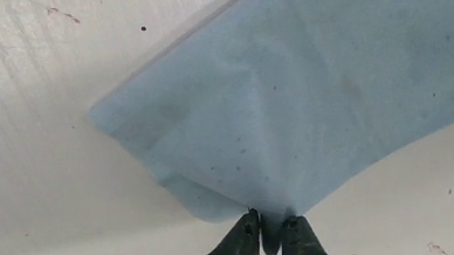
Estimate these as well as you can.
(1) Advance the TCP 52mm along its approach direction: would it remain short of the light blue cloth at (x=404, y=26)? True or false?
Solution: false
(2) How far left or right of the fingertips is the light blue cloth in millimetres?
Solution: 38mm to the right
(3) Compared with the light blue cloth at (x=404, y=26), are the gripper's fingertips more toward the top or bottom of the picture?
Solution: bottom
